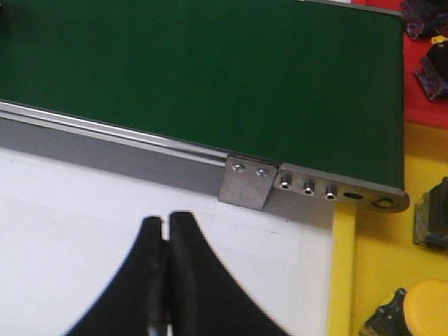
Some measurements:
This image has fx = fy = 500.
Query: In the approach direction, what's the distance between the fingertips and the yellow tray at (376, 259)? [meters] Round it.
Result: roughly 0.20 meters
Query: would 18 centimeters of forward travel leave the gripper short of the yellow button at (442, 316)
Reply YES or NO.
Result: NO
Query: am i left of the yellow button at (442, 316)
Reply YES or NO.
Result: YES
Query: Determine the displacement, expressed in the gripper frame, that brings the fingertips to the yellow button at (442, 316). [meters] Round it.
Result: right: 0.14 meters, down: 0.12 meters and forward: 0.11 meters
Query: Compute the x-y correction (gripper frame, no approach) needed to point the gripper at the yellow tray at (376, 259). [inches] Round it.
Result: right: 6 inches and down: 6 inches
